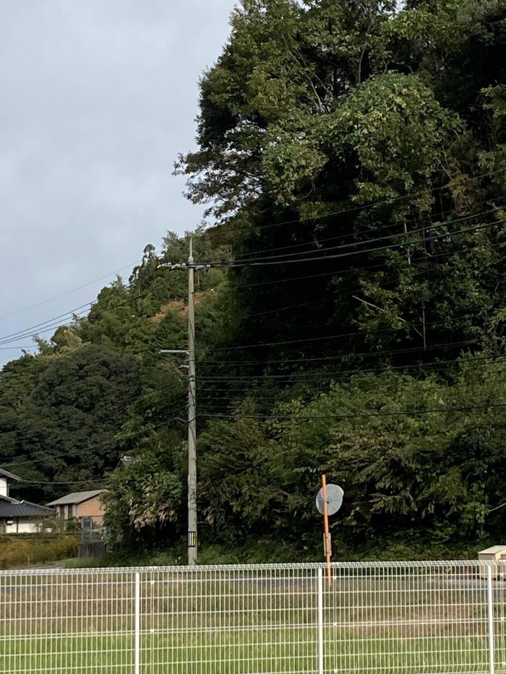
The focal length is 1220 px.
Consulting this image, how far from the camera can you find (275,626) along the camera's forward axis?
1345cm

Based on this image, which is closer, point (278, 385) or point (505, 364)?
point (505, 364)

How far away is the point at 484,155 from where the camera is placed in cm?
4226

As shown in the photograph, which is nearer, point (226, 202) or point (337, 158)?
point (337, 158)

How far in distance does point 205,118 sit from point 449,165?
436 inches

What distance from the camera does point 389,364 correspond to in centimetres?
4289

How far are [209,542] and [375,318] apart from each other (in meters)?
10.0

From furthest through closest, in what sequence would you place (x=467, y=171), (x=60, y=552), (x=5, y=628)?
(x=60, y=552), (x=467, y=171), (x=5, y=628)

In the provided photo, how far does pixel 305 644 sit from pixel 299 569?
1.06 m

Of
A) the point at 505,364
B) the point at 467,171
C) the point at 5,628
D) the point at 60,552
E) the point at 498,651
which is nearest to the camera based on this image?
the point at 5,628

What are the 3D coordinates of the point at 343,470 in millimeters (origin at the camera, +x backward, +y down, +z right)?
(-37612, 4104, 2779)

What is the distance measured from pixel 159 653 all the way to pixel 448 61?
37.8m

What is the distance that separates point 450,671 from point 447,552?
2130 centimetres

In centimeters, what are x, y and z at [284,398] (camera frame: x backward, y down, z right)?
(-4519, 225, 116)

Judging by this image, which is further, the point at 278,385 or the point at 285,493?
the point at 278,385

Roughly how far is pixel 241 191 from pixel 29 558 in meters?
22.2

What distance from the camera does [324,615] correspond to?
45.1ft

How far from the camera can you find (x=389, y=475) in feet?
121

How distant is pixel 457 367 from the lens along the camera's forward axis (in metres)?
40.5

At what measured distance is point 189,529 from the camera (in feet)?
126

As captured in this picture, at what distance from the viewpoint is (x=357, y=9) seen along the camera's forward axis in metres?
48.1

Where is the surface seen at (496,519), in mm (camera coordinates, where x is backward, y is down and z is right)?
(-35142, 5222, 6968)

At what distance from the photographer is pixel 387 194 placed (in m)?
40.8
